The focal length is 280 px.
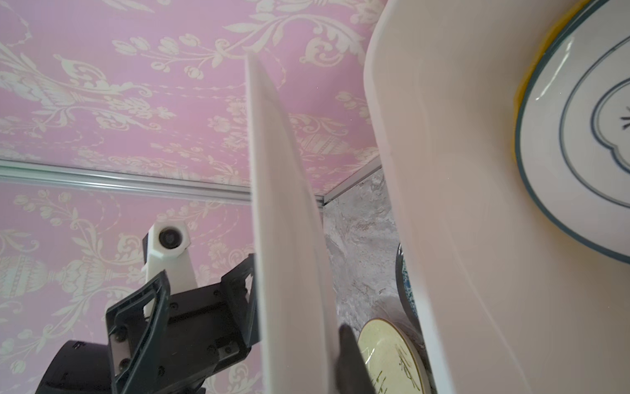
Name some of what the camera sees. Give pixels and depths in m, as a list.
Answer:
- white dark-rimmed plate (619, 134): 0.188 m

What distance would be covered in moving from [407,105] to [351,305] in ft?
1.55

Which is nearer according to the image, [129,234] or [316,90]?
[316,90]

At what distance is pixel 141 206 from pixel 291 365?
2.518 feet

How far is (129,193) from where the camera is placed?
0.71 metres

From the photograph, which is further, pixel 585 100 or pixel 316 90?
pixel 316 90

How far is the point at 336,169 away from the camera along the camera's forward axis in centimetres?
66.1

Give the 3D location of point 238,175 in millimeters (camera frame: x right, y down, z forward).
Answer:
(-190, -53, 702)

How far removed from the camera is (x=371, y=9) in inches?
10.65

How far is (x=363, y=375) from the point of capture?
7.2 centimetres

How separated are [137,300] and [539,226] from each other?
0.30 metres

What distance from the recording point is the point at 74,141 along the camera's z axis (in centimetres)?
54.4

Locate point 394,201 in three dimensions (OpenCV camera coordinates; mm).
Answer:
(57, 3, 197)

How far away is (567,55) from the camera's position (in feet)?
0.69

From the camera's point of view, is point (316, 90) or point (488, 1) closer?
point (488, 1)

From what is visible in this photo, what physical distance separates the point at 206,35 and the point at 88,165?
1.759 ft

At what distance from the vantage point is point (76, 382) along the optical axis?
0.25m

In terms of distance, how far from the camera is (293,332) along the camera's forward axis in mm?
78
